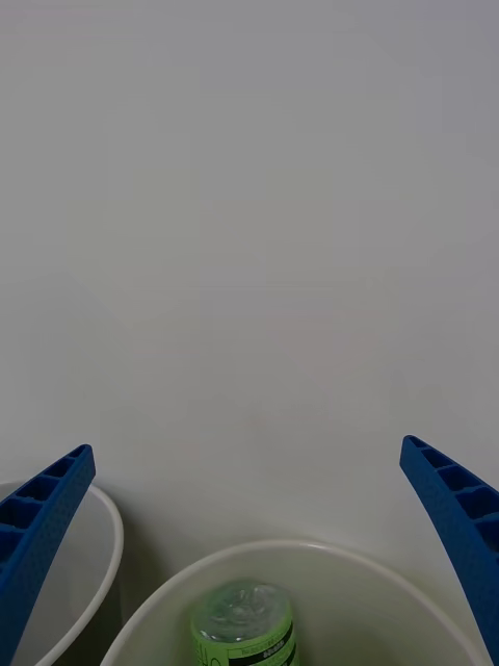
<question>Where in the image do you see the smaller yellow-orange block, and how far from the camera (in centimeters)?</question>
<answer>Not visible</answer>
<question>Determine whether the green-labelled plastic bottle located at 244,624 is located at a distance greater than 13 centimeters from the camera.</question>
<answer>Yes</answer>
